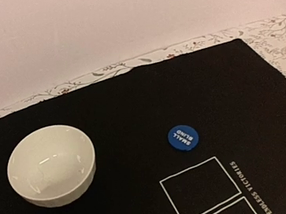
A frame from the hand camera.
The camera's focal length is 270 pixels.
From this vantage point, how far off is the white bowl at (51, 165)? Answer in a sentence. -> The distance between the lens and the white bowl at (51, 165) is 36.1 centimeters.
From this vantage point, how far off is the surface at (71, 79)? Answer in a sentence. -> The distance between the lens and the surface at (71, 79) is 53.6 centimeters.
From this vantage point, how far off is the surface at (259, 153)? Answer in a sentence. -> The distance between the lens and the surface at (259, 153) is 38.9 centimeters.
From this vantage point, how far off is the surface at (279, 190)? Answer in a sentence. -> The distance between the lens and the surface at (279, 190) is 34.3 centimeters.
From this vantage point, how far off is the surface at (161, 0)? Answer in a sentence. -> The distance between the lens and the surface at (161, 0) is 52.1 centimeters.
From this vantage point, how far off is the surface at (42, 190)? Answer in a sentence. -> The distance between the lens and the surface at (42, 190) is 33.8 centimeters.
